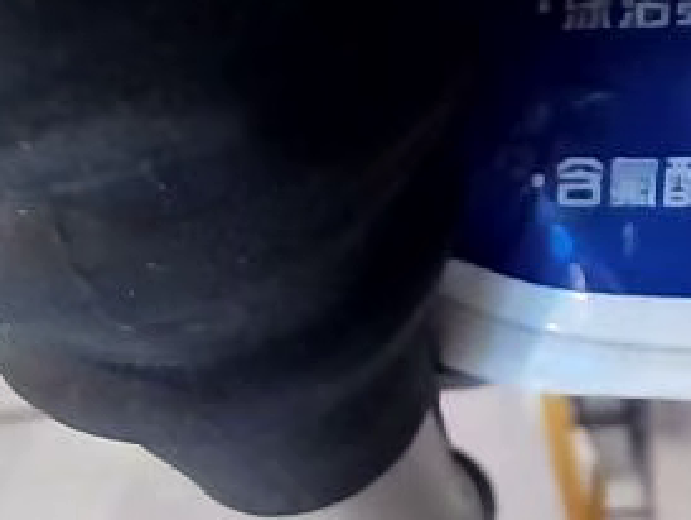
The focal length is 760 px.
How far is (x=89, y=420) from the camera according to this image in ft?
0.246

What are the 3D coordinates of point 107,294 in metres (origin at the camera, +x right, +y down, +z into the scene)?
(-0.017, 0.003, 0.059)

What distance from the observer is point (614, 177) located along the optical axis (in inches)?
3.09

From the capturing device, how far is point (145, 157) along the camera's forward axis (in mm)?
52

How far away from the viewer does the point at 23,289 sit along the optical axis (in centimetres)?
6.0

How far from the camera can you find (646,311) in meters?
0.080

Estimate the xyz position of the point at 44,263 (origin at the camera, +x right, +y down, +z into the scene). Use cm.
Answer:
(-2.0, 0.0, 5.8)

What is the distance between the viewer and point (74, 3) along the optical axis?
0.046 metres

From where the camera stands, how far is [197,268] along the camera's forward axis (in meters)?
0.060

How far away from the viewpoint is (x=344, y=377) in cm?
7.3

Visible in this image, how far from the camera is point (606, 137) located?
0.078 meters

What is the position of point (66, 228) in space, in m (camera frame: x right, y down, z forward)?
(-0.018, -0.002, 0.056)
